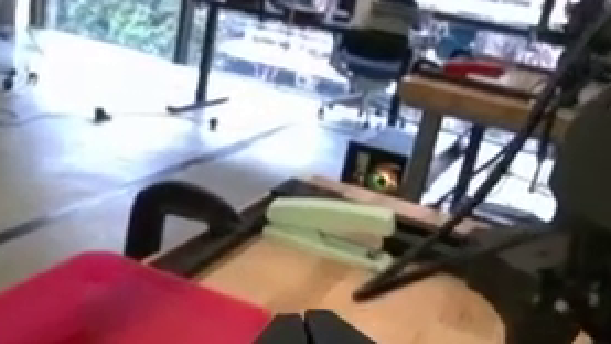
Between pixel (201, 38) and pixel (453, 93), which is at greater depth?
pixel (201, 38)

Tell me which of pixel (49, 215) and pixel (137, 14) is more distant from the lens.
pixel (137, 14)

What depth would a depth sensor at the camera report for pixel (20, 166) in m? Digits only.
3.06

